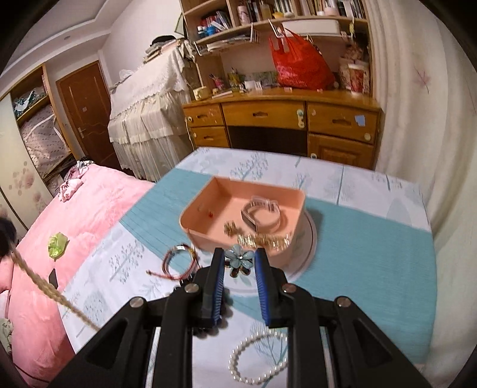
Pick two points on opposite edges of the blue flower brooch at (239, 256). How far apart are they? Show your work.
True span ≈ 2.0 cm
Opposite edges: (239, 245), (239, 272)
Span in pixels = 272 − 245 = 27 px
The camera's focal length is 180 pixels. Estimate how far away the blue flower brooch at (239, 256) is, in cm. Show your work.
Depth = focal length × true span / span in pixels = 180 × 2.0 / 27 = 13.3 cm
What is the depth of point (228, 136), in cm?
109.6
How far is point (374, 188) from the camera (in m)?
0.303
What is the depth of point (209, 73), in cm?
115.0
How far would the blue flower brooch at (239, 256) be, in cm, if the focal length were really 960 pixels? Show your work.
Depth = focal length × true span / span in pixels = 960 × 2.0 / 27 = 71.1 cm
